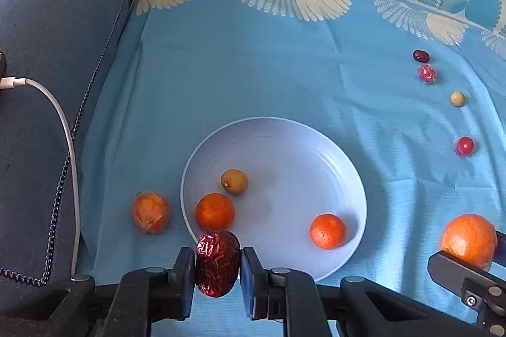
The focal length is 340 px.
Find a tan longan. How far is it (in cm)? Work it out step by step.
Pixel: (234, 181)
Edge pixels: (220, 182), (248, 182)
Apparent span = 248 - 220 = 28 px
Physical span: about 2.9 cm
Distance = focal length * physical span / apparent span = 340 * 2.9 / 28 = 35.2 cm
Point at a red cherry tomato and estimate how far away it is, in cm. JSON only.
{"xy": [465, 145], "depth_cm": 39.8}
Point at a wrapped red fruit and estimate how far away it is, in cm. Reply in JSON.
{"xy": [427, 73], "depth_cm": 46.8}
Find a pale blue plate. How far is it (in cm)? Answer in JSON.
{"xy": [297, 160], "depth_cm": 38.4}
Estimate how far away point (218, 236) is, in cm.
14.5
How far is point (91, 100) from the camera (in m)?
0.39
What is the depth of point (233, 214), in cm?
33.0
